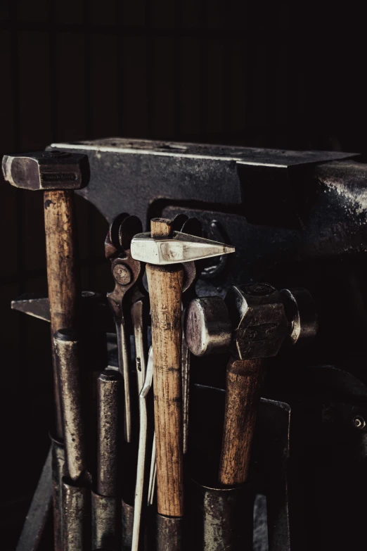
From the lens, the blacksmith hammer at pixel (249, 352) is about one hundred thirteen centimetres away.
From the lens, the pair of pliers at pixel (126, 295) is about one hundred twenty-five centimetres away.
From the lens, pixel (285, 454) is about one hundred twenty-four centimetres away.
